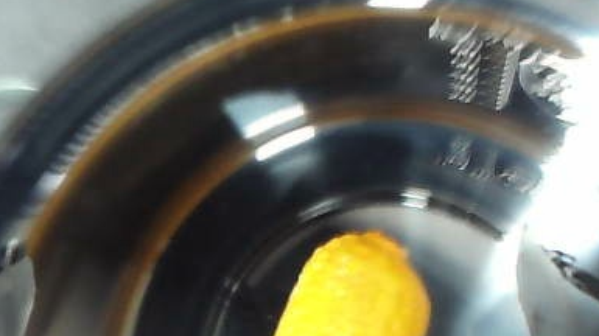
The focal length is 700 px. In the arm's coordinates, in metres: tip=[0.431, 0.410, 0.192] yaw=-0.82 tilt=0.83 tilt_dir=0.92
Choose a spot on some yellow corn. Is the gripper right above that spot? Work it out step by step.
Yellow corn: pixel (355, 318)
Spot straight below the gripper: (324, 327)
Offset right in the image ≈ 0.008 m
Offset up in the image ≈ 0.002 m
Image right, in the arm's axes = (cos(yaw), sin(yaw)) = (cos(-0.82), sin(-0.82)) = (0.682, -0.731)
Image up, in the arm's axes = (-sin(yaw), cos(yaw)) = (0.731, 0.682)
Move = offset right · image right + offset up · image up = 0.008 · (0.682, -0.731) + 0.002 · (0.731, 0.682) = (0.007, -0.004) m
Target = tip + move = (0.431, 0.410) + (0.007, -0.004) = (0.438, 0.406) m
Distance to move = √(0.007² + (-0.004)²) = 0.008 m
Lined up (within 0.02 m)? 0.008 < 0.02, so yes
